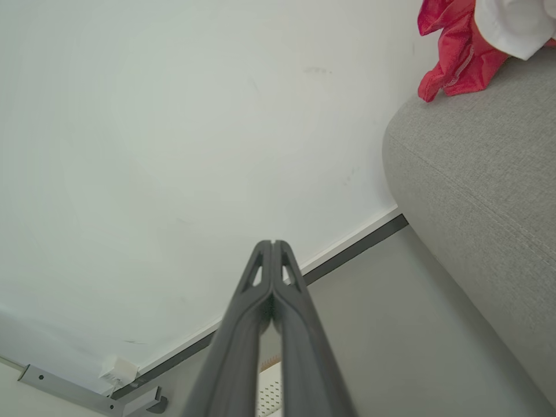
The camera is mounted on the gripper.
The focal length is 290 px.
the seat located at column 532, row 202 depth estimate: 207 millimeters.
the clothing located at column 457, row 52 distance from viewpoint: 305 millimeters.
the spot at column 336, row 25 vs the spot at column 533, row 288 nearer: The spot at column 533, row 288.
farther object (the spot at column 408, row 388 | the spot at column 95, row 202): The spot at column 95, row 202.
